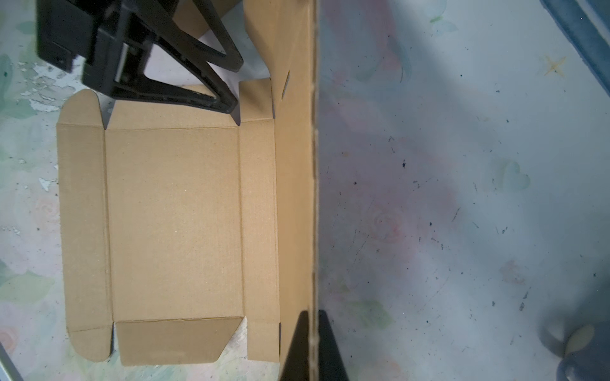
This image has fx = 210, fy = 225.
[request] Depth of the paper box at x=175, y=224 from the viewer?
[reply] 232 millimeters
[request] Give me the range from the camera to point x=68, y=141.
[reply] 233 millimeters
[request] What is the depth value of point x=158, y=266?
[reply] 231 millimeters
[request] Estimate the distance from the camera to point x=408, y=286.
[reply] 240 millimeters
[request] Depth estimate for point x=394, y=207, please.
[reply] 244 millimeters
